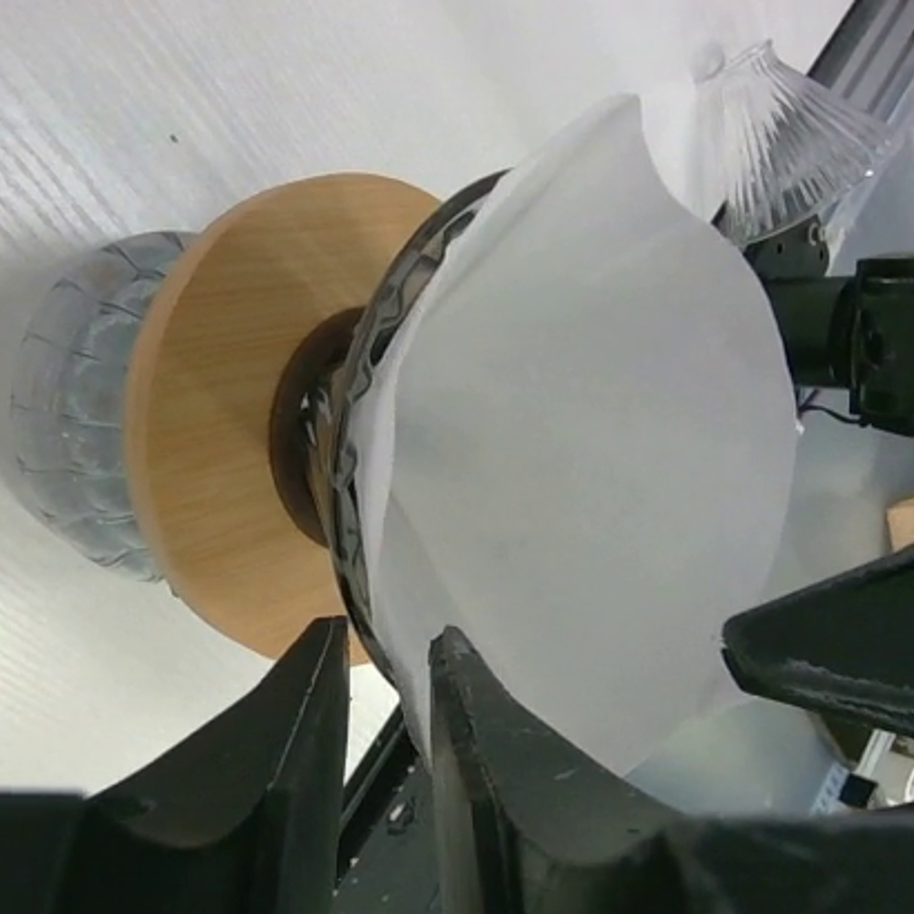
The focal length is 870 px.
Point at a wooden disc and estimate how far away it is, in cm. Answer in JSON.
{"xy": [302, 255], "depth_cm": 19.2}
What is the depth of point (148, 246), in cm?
26.1
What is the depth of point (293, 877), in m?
0.08
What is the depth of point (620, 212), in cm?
16.1
